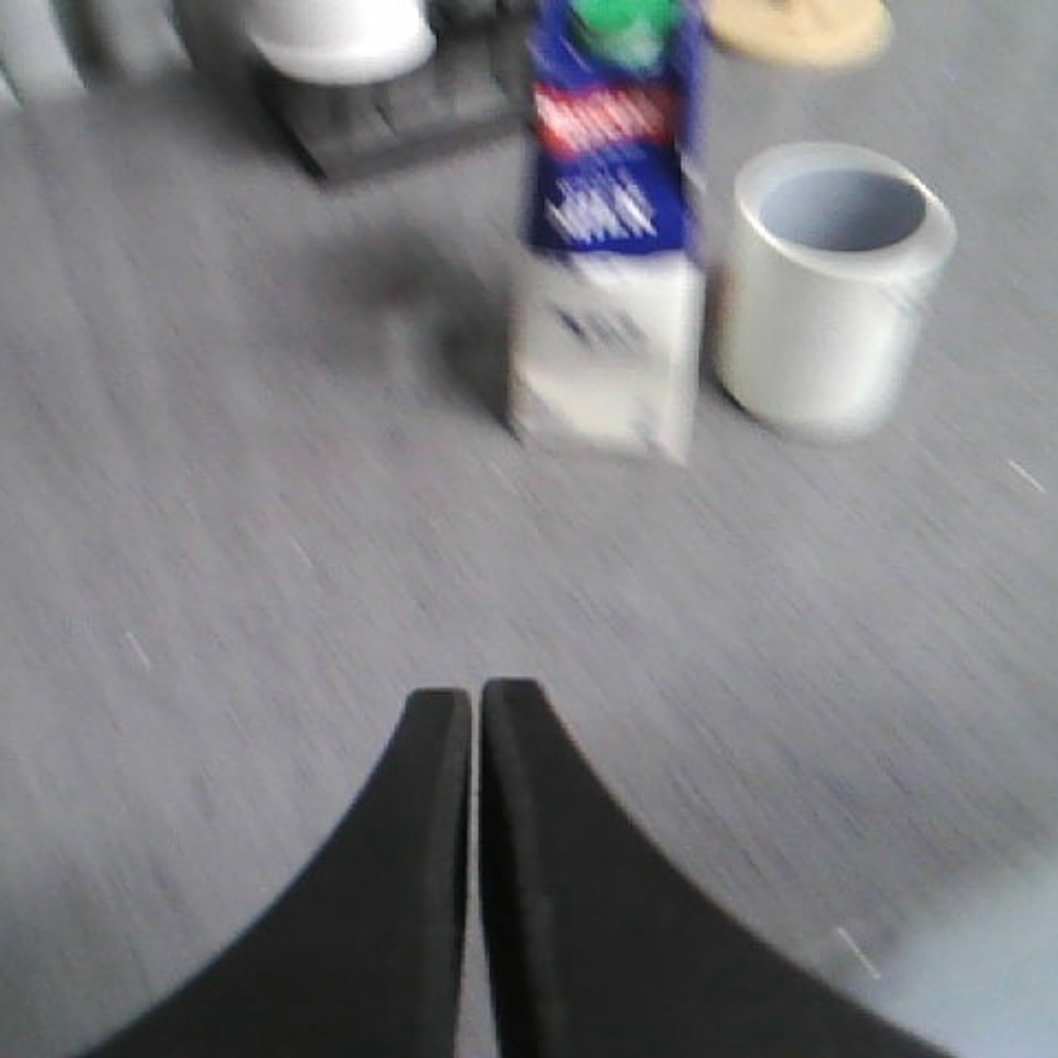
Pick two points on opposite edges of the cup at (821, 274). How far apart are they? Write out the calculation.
Actual size ≈ 12.7 cm
Endpoints: (767, 422), (868, 151)
Size in the image = √((868 - 767)² + (422 - 151)²) = 289 px
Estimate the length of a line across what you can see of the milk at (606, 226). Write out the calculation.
Actual size ≈ 6.4 cm
Endpoints: (526, 221), (695, 233)
Size in the image = √((695 - 526)² + (233 - 221)²) = 169 px
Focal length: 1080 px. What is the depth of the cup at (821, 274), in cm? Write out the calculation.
Distance = focal length · actual size / size in the image = 1080 · 12.7 / 289 = 47.5 cm
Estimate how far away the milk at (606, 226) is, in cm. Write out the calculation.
Distance = focal length · actual size / size in the image = 1080 · 6.4 / 169 = 40.9 cm
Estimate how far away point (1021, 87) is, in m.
0.668
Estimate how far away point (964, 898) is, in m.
0.357
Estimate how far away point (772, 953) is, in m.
0.068
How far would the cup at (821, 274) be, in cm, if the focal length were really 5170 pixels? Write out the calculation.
Distance = focal length · actual size / size in the image = 5170 · 12.7 / 289 = 227.2 cm
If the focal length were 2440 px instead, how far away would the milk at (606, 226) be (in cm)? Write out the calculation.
Distance = focal length · actual size / size in the image = 2440 · 6.4 / 169 = 92.4 cm
